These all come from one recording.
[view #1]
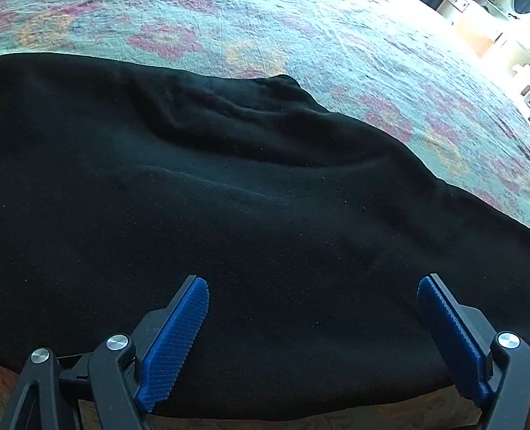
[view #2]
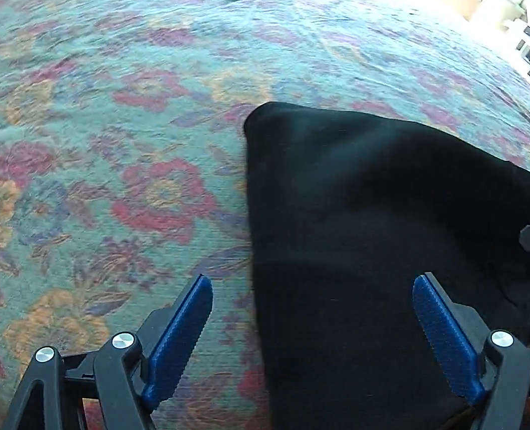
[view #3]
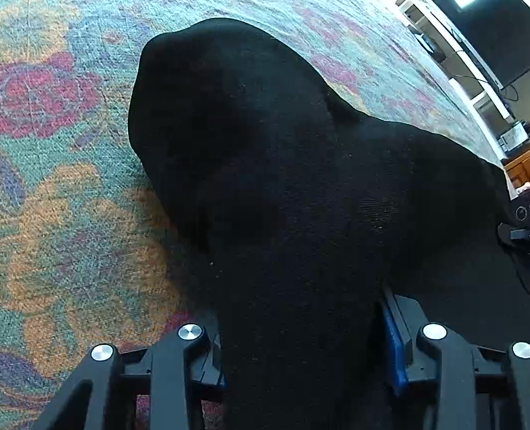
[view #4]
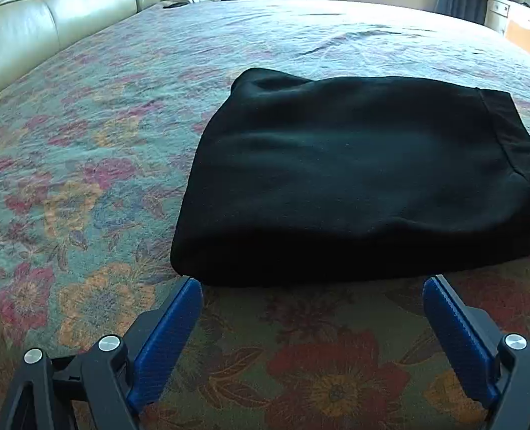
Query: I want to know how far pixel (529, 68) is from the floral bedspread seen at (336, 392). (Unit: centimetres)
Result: 104.4
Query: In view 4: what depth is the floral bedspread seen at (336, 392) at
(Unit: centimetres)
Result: 14.2
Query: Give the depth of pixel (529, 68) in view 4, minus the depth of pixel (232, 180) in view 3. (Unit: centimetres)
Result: 49.8
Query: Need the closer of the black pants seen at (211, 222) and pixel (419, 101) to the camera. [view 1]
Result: black pants seen at (211, 222)
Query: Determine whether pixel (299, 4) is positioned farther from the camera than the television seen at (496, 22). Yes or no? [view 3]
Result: No.
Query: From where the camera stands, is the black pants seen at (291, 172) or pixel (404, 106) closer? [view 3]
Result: black pants seen at (291, 172)
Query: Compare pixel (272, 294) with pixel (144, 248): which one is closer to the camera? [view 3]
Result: pixel (272, 294)
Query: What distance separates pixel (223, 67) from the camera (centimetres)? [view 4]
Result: 49.4
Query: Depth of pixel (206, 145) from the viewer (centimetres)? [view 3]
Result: 10.8
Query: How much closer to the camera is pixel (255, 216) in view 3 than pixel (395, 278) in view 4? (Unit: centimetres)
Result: 8.4
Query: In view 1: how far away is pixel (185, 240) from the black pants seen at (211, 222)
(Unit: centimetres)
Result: 1.8
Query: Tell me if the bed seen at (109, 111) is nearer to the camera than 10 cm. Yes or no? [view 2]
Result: No.
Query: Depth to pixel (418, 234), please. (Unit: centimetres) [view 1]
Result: 21.1
